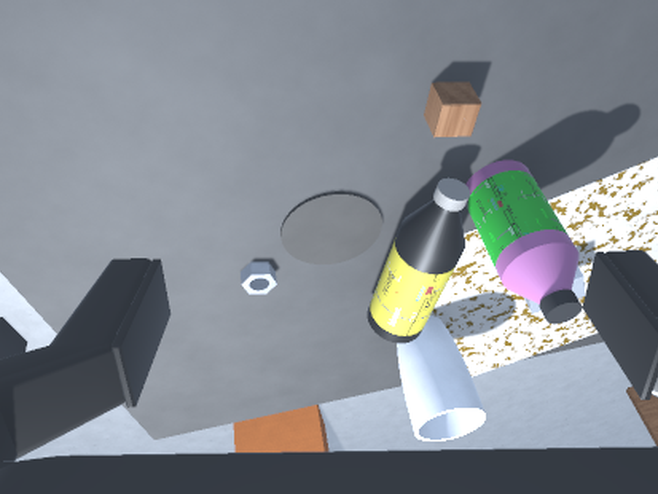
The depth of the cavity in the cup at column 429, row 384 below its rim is 126 millimeters.
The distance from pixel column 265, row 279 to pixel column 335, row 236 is 92 millimeters.
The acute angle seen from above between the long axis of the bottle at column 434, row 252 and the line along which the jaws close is 79 deg.
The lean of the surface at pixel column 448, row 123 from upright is 89 deg.
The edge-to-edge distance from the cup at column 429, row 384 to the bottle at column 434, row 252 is 40 millimeters.
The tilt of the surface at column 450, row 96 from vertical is 1 deg.
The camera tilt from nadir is 50 deg.
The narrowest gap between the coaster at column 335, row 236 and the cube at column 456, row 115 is 101 millimeters.
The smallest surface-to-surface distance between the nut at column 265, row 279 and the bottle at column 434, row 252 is 107 millimeters.
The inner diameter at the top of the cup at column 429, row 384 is 74 millimeters.
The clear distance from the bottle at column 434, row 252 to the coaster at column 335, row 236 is 17 millimeters.
